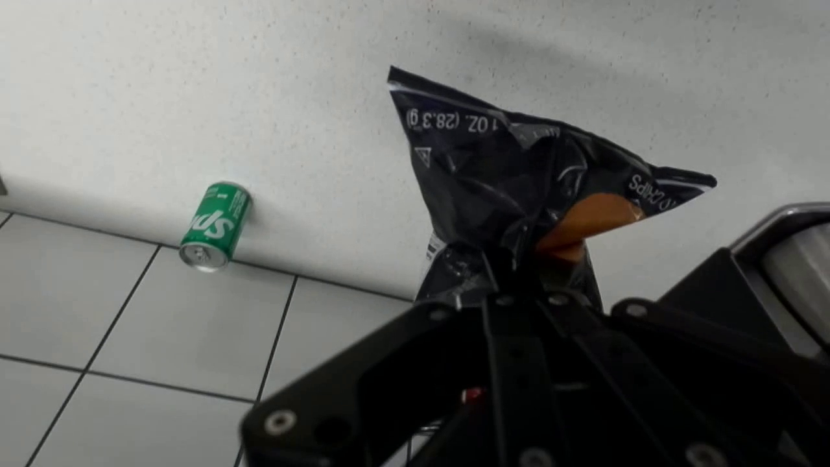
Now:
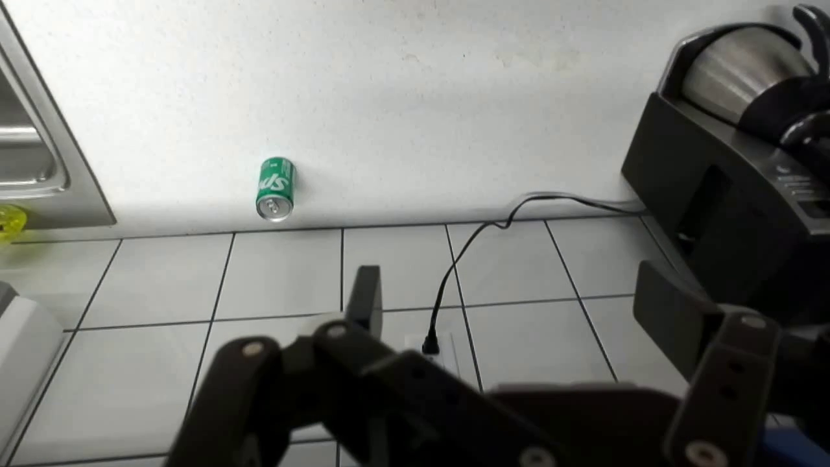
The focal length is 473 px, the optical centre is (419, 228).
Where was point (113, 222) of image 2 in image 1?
[3, 192]
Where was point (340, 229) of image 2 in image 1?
[293, 277]
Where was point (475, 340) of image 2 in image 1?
out of view
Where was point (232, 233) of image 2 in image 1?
[157, 245]
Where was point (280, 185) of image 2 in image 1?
[220, 231]
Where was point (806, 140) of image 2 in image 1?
out of view
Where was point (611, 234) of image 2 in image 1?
hidden
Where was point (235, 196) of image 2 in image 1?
[168, 208]
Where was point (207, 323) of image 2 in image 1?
[78, 373]
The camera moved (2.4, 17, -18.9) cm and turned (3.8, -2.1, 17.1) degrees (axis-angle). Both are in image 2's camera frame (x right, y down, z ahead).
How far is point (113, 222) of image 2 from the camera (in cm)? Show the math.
Same point in image 1: (3, 192)
Lens distortion: small
Without the rotation = (3, 192) rotated by (-3.8, 2.1, -17.1) degrees = (42, 342)
Disparity in y = 342 - 222 = 120 px
Pixels from centre = 342 - 228 = 114 px
Depth = (focal length × move down - pixels from centre × move ahead) / disparity = (473 × 17 - 114 × (-18.9)) / 120 = (8041 - (-2154.6)) / 120 = 10195.6 / 120 = 85.0 cm
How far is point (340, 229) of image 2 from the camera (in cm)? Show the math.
Same point in image 1: (293, 277)
Lens distortion: small
Without the rotation = (293, 277) rotated by (-3.8, 2.1, -17.1) degrees = (334, 341)
Disparity in y = 341 - 229 = 112 px
Pixels from centre = 341 - 228 = 113 px
Depth = (focal length × move down - pixels from centre × move ahead) / disparity = (473 × 17 - 113 × (-18.9)) / 112 = (8041 - (-2135.7)) / 112 = 10176.7 / 112 = 90.9 cm
